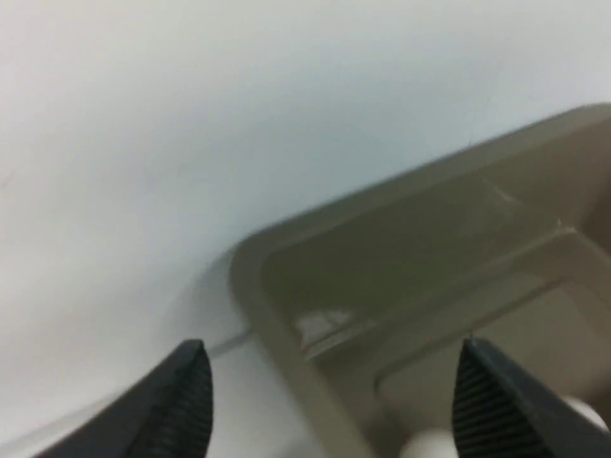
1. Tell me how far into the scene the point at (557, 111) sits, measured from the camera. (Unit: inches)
14.3 inches
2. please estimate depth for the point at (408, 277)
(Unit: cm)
34.2 centimeters
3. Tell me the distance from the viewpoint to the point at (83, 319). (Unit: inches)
9.8 inches
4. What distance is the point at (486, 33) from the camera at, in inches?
10.6 inches
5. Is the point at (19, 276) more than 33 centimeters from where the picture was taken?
no
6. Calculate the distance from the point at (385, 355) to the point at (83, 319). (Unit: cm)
18.3 centimeters
